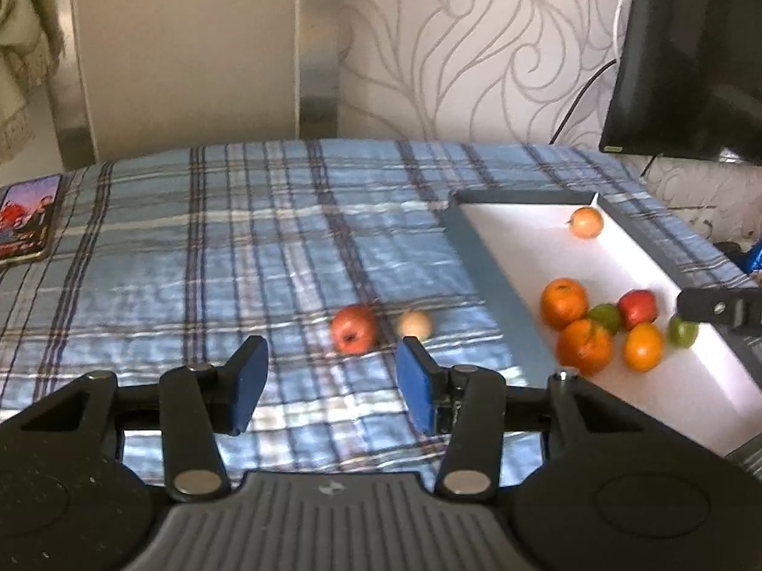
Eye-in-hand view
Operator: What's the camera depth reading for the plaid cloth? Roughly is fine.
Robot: Approximately 0.37 metres.
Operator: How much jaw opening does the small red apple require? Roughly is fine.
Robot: Probably around 0.03 metres.
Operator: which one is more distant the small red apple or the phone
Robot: The farther one is the phone.
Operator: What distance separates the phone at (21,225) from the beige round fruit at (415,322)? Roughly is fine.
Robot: My estimate is 0.38 metres.
